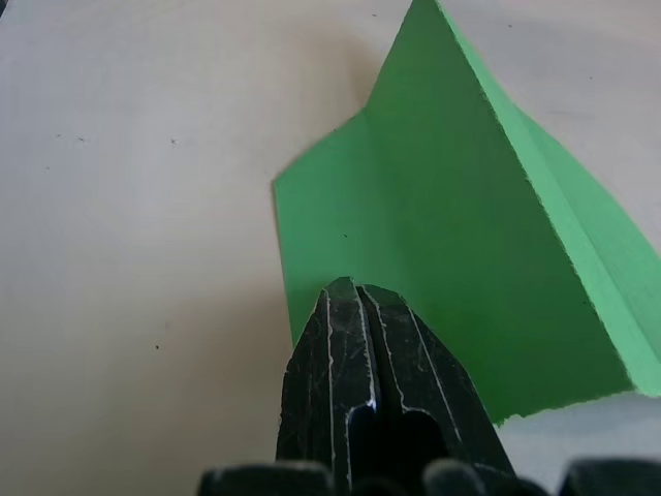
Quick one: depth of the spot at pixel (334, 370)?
6 cm
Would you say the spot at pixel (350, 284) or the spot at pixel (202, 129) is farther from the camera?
the spot at pixel (202, 129)
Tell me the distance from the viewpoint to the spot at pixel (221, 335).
10 cm
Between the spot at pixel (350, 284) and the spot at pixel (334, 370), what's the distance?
3 cm
